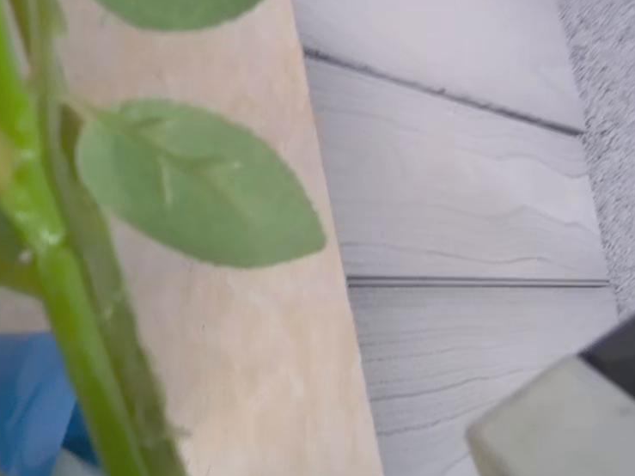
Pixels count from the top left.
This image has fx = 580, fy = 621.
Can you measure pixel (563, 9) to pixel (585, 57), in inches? ~1.7 in.
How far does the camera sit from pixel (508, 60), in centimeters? ~50.9 cm.
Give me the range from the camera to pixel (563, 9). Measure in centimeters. ~50.7 cm.
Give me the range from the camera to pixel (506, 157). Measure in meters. ~0.519 m.
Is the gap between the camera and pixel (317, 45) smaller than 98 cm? Yes.
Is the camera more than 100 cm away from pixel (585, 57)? No.
